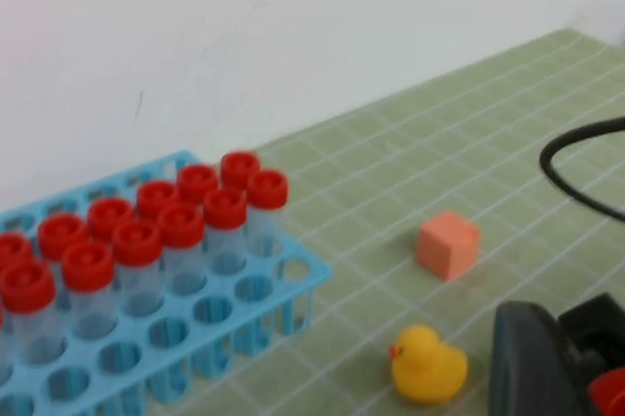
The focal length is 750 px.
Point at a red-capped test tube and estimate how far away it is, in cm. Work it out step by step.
Location: (86, 264)
Edge pixels: (69, 291), (113, 289)
Size in pixels = sqrt((113 - 69)^2 + (291 - 289)^2) = 44 px
Physical size: about 2.5 cm
Depth = focal length * physical size / size in pixels = 750 * 2.5 / 44 = 42.6 cm
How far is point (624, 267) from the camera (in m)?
0.640
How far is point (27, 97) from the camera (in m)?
0.562
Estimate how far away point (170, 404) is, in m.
0.487
